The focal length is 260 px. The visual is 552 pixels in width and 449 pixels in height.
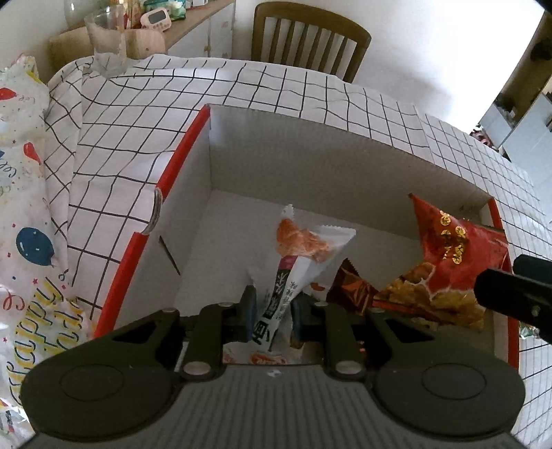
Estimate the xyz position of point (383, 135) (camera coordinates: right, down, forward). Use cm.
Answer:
(17.2, -14.5, 35.6)

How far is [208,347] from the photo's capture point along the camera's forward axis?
0.224 feet

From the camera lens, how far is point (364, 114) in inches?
14.70

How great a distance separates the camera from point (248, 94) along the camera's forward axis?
35.4 centimetres

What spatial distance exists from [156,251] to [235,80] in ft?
1.111

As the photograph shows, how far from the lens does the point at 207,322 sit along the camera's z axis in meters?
0.084

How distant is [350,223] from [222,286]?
145 mm

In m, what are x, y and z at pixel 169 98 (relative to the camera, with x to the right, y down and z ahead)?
(-0.157, -0.197, 0.332)

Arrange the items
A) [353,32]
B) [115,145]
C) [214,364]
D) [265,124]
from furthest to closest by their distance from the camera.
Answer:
1. [353,32]
2. [115,145]
3. [265,124]
4. [214,364]

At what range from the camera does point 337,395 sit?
4.8 cm

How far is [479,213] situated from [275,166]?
0.208 metres

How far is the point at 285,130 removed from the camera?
0.187 m

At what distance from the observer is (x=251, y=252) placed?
0.236 meters

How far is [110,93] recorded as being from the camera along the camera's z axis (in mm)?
322

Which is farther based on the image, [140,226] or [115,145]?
[115,145]

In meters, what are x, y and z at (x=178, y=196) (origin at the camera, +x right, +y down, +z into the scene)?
(-0.062, -0.022, 0.161)

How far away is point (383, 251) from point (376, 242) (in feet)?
0.040

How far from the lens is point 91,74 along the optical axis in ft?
1.031

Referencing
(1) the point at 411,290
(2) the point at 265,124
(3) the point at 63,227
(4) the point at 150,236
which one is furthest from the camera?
(3) the point at 63,227

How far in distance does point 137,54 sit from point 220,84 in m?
0.229

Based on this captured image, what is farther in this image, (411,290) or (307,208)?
(307,208)

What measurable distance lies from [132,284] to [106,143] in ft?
0.859
